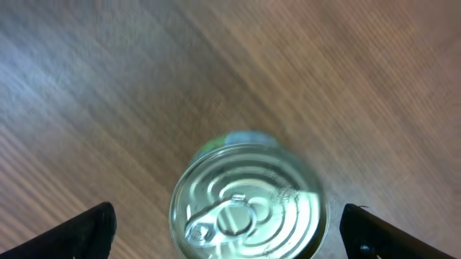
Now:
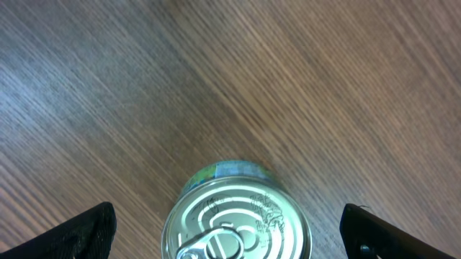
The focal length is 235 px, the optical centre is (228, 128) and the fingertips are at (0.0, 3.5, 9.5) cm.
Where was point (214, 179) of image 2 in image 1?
[225, 146]
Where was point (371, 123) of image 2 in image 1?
[395, 89]
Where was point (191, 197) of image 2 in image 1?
[200, 167]
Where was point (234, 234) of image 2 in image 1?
[245, 206]
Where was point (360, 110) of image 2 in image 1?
[384, 74]
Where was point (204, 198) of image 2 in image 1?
[214, 168]
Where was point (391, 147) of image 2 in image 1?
[416, 116]
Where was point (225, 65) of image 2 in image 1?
[235, 26]
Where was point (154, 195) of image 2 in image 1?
[161, 168]
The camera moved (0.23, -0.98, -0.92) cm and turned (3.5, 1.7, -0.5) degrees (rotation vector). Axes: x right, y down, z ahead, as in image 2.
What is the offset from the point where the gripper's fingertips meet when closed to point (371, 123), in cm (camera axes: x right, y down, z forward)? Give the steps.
In image 1: (395, 89)
Lens distortion: small
Corrected for the turn = (395, 89) rotated by (-3.5, -1.7, 0.5) degrees = (384, 106)
Parallax in y = 106 − 123 = -17 px
Pixels from centre = 106 − 128 = -22 px
Depth = (focal length × move down − pixels from centre × move ahead) / parallax = (235 × (-0.98) − (-22) × (-0.92)) / (-17) = (-230.3 − 20.24) / (-17) = -250.54 / (-17) = 14.7 cm
Right of the camera ≈ 9.1 cm
Down from the camera ≈ -0.3 cm
From the fingertips = (right, down, depth) − fingertips = (9.1, -0.3, 14.7) − (0.0, 3.5, 9.5) = (9.1, -3.8, 5.2) cm
Would closing now pinch that exact spot? no
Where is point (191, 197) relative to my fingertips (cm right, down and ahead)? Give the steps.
In image 1: (200, 167)
Lens distortion: small
Corrected for the turn = (200, 167) rotated by (-3.5, -1.7, 0.5) degrees = (192, 182)
Parallax in y = 182 − 197 = -15 px
Pixels from centre = 182 − 128 = 54 px
Depth = (focal length × move down − pixels from centre × move ahead) / parallax = (235 × (-0.98) − 54 × (-0.92)) / (-15) = (-230.3 − (-49.68)) / (-15) = -180.62 / (-15) = 12.0 cm
Right of the camera = (x − centre x) × depth / focal length = (191 − 228) × 12.0 / 235 = -1.9 cm
Down from the camera = (y − centre y) × depth / focal length = (197 − 128) × 12.0 / 235 = 3.5 cm
From the fingertips = (right, down, depth) − fingertips = (-1.9, 3.5, 12.0) − (0.0, 3.5, 9.5) = (-1.9, 0.0, 2.5) cm
Would closing now pinch that exact spot? no
